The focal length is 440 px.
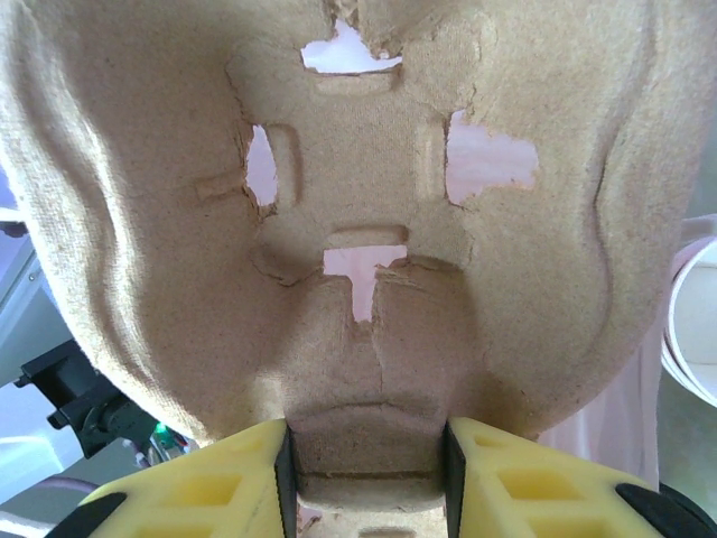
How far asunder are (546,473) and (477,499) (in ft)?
0.04

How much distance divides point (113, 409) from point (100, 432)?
0.02m

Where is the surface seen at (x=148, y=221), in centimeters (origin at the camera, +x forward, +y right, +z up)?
(7.8, -3.8, 0.9)

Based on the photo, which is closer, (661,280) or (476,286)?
(661,280)

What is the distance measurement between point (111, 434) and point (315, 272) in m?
0.33

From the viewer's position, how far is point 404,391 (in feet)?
0.28

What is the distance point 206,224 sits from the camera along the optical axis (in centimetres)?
9.0

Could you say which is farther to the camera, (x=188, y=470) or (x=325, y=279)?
(x=325, y=279)

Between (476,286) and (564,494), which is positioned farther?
(476,286)

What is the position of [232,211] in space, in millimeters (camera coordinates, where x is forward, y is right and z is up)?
(95, -28, 13)

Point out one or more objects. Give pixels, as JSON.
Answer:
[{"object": "pulp carrier", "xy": [359, 185]}]

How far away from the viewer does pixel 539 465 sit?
0.07 metres

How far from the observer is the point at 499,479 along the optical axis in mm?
66

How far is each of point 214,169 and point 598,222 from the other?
0.07 m

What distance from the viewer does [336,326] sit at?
0.09 meters

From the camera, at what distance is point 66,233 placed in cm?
7.2

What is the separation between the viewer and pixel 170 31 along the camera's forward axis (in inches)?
2.95

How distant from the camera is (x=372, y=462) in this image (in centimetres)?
8.7
